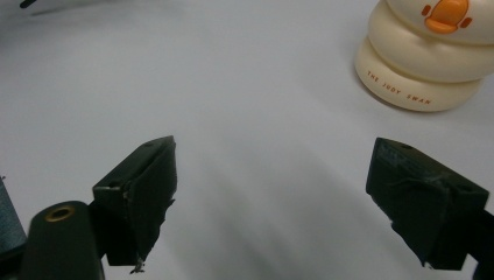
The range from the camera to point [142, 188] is 7 cm.
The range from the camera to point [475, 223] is 6 cm.
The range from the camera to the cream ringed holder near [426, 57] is 17 cm.
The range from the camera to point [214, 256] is 15 cm.
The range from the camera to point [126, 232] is 7 cm.
